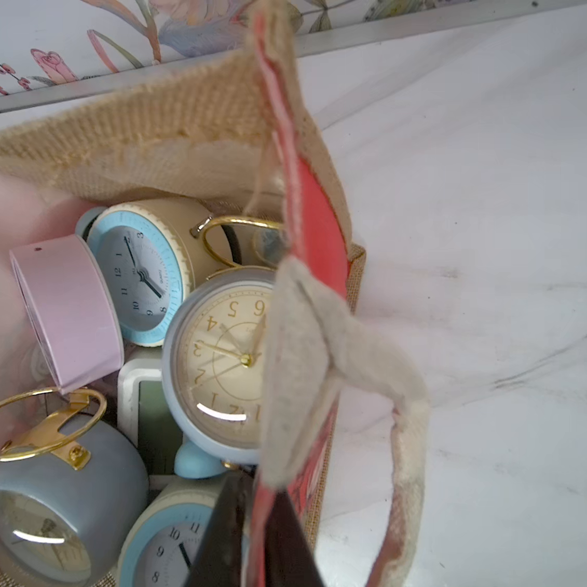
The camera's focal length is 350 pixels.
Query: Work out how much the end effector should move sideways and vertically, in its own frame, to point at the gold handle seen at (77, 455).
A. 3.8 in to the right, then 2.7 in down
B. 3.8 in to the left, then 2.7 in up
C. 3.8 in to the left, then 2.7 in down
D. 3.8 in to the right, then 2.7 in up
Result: C
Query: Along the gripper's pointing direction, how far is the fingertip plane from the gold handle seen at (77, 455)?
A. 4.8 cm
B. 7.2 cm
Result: B
